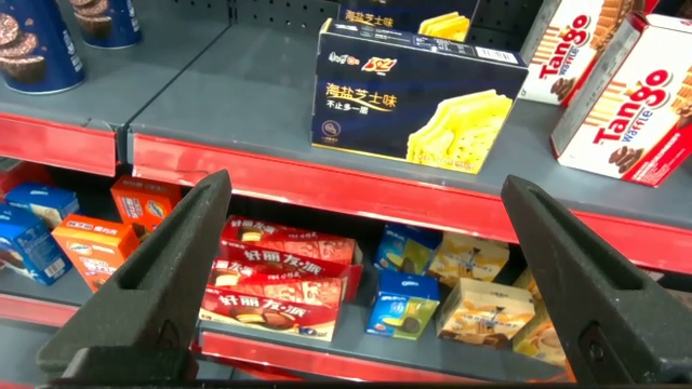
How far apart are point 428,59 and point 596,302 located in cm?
19.3

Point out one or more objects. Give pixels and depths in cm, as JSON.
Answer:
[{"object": "dark blue cracker box", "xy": [416, 92], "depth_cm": 24.8}]

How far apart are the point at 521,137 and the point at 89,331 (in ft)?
1.189

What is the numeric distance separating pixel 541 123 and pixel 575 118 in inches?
2.33

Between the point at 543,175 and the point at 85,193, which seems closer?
the point at 543,175

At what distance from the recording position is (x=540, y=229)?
0.328 ft

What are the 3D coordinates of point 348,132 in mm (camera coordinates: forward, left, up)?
(276, -3, 48)

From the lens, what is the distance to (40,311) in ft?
2.146

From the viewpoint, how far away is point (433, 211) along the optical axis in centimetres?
28.1

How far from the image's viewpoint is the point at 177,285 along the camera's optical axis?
0.079m

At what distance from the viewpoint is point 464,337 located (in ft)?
1.778

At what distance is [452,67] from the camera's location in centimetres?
23.5

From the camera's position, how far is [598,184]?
307mm

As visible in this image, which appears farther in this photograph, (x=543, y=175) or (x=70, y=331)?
(x=543, y=175)

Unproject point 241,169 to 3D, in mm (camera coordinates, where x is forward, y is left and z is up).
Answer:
(281, 82, 20)

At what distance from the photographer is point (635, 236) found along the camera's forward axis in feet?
0.941

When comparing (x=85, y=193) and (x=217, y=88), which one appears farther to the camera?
(x=85, y=193)

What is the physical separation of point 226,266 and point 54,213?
1.131ft
